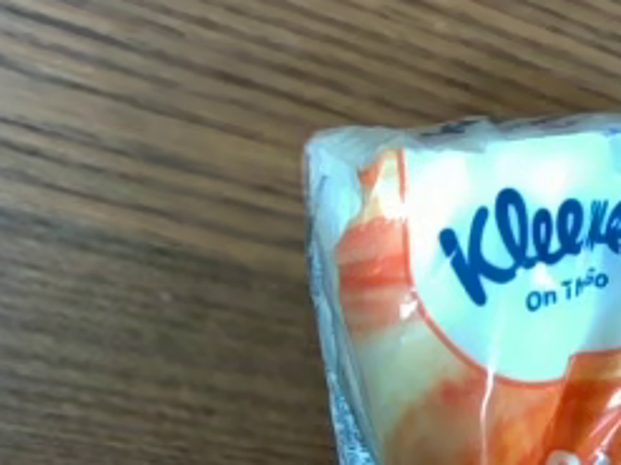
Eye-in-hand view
The z-distance from the camera to the point at column 252, row 370 is 10.7 centimetres.
The range from the camera to the point at column 76, row 3 is 10.1 centimetres.
From where the picture was taken, the point at column 43, row 390 is about 10.4 centimetres away.
From the viewpoint of this photo, the point at column 212, row 64 is 10.3 centimetres away.
From where the picture was taken, the point at column 297, row 16 is about 10.4 centimetres away.
From the viewpoint of this photo, the point at column 219, row 350 is 10.6 centimetres away.
The 3D distance between the point at column 66, row 330 and the point at column 219, row 350 comes to 1.8 centimetres.
The actual distance between the point at column 212, row 64 and the point at column 43, row 390 is close to 4.4 centimetres.
